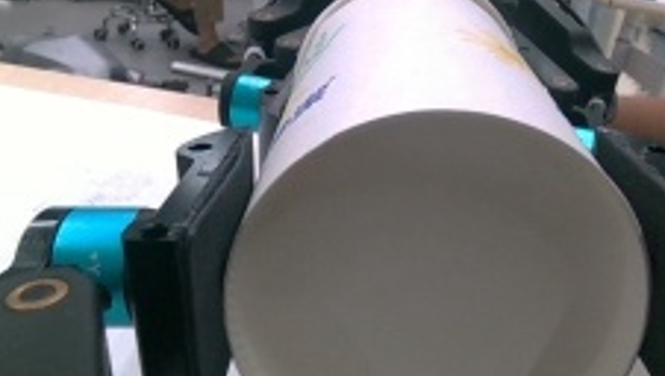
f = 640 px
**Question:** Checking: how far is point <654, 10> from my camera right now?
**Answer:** 2.474 metres

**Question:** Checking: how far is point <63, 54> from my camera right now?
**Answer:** 1.950 metres

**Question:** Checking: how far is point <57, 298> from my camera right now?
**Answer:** 0.070 metres

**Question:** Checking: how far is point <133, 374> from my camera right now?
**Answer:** 0.249 metres

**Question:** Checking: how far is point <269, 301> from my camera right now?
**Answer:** 0.082 metres

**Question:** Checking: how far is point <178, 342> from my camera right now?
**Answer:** 0.078 metres

